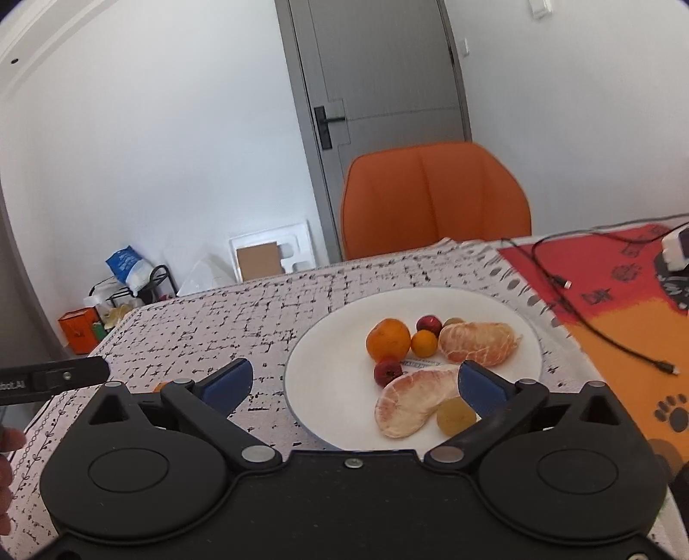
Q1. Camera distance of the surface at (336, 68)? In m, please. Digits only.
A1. 1.368

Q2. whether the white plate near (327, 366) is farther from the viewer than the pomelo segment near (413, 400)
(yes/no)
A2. Yes.

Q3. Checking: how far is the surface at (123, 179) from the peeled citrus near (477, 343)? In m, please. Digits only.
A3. 2.102

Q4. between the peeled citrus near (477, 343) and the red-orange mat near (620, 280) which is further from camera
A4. red-orange mat

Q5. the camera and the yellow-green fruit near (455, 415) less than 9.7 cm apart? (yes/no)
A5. No.

